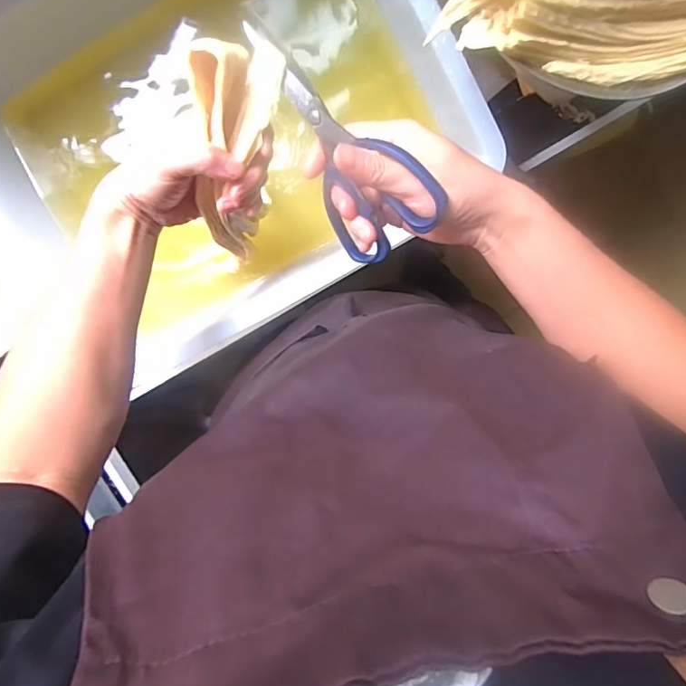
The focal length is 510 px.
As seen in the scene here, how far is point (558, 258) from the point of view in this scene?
1.139 feet

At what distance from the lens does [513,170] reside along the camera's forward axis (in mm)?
628

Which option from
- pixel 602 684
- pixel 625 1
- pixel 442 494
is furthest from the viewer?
pixel 625 1

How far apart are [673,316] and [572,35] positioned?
231mm

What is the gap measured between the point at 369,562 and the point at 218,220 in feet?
0.991

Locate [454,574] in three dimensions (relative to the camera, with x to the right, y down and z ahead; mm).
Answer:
(43, 88, 207)

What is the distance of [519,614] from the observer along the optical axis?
181 mm

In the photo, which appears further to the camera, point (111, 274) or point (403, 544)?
point (111, 274)

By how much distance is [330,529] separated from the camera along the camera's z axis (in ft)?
0.763

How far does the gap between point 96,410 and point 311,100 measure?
0.273 m

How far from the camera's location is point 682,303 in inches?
60.39

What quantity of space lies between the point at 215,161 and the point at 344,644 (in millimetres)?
298

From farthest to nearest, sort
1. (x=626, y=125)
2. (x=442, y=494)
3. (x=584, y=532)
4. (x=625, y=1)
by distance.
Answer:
1. (x=626, y=125)
2. (x=625, y=1)
3. (x=442, y=494)
4. (x=584, y=532)

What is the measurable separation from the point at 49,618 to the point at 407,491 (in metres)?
0.151

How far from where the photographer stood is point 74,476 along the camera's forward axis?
37.6cm

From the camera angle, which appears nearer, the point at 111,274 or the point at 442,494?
the point at 442,494

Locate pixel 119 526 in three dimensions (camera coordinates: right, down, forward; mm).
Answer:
(-102, 82, 244)

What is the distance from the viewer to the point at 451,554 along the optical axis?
0.709ft

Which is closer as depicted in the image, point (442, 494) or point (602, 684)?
point (602, 684)

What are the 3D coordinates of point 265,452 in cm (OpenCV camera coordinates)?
(-4.1, 5.6, 27.9)

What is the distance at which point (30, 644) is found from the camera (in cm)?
19.7

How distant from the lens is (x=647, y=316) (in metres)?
0.348

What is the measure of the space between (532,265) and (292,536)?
240mm
